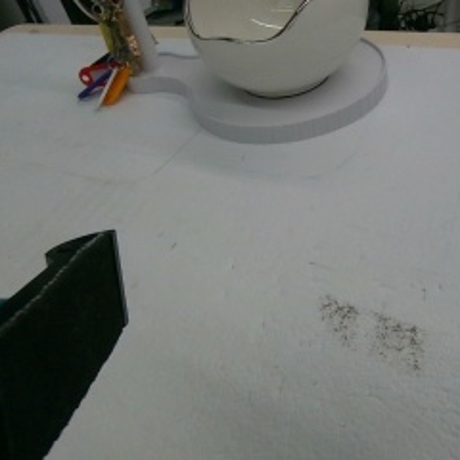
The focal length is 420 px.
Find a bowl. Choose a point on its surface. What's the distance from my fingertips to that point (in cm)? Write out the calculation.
Where the fingertips would meet: at (308, 253), depth ≈ 11.2 cm
Bowl: at (275, 45), depth ≈ 26.7 cm
Ahead = object depth - fingertip depth = 26.7 - 11.2 = 15.5 cm
Right of the fingertips ≈ -0.9 cm
Down from the fingertips ≈ -12.5 cm
Straight-line distance = √(ahead² + right² + down²) = √(15.5² + (-0.9)² + (-12.5)²) = 19.9 cm
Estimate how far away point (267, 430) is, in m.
0.168
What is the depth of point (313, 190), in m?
0.265
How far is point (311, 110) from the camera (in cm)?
30.5
